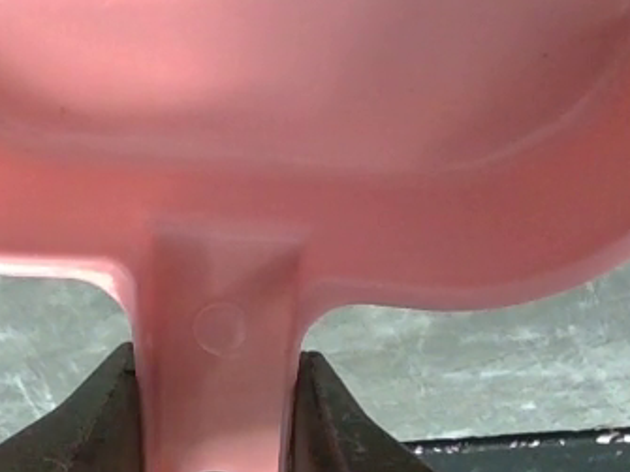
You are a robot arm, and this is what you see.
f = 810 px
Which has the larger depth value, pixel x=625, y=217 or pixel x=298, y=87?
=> Pixel x=298, y=87.
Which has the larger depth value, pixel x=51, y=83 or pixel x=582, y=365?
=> Pixel x=582, y=365.
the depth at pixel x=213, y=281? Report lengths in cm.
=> 13 centimetres.
